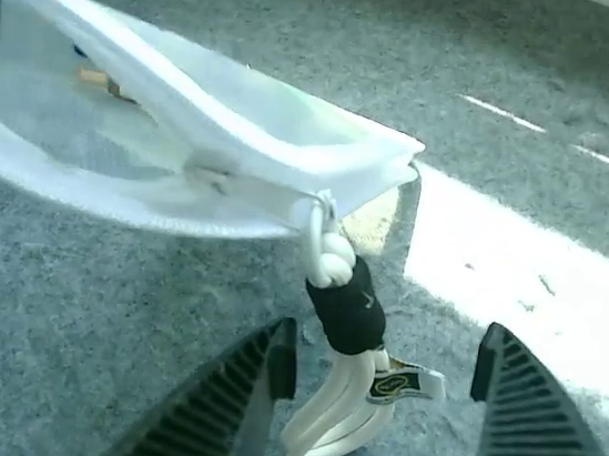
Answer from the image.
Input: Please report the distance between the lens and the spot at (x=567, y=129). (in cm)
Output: 30.1 cm
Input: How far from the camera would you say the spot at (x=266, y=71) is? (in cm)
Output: 34.7 cm
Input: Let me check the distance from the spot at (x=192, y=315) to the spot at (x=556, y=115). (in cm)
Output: 24.8 cm
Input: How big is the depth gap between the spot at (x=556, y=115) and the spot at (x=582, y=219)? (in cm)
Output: 4.5 cm
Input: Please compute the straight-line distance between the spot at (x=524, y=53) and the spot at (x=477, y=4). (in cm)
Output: 6.4 cm
